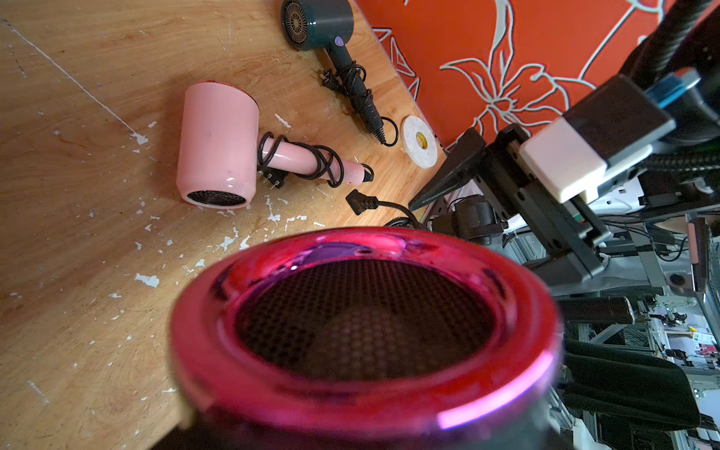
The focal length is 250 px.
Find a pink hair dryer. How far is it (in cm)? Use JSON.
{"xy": [223, 156], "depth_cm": 25.0}
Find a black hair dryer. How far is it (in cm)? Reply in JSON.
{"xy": [318, 24], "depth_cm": 40.4}
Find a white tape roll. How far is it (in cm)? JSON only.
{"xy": [418, 139], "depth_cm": 61.3}
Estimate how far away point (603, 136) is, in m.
0.111
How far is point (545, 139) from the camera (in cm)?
12.5
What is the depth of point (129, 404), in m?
0.218
